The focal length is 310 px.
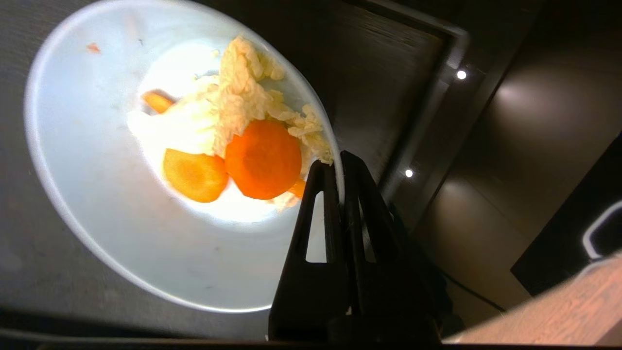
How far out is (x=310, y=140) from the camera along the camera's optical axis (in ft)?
0.470

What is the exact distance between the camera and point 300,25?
0.475 ft

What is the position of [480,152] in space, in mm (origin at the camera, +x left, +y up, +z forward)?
(-97, 14, 181)

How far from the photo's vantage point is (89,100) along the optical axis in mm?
143

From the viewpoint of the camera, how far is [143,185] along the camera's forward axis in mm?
170

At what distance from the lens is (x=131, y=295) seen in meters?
0.204

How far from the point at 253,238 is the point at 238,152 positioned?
0.211 ft

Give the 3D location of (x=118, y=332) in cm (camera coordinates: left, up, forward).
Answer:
(14.0, -11.2, 22.1)

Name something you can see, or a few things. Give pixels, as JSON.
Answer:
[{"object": "dish", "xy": [97, 209]}]

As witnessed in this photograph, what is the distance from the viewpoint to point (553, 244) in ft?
0.700

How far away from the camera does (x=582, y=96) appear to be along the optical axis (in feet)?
0.554

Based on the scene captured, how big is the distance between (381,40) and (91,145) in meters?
0.150

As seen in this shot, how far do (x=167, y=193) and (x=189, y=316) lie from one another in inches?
3.80

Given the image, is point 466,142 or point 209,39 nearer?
point 209,39

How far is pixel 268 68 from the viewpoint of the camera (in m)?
0.134

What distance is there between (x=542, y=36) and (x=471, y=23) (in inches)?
1.54

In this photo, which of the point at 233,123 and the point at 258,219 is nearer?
the point at 233,123
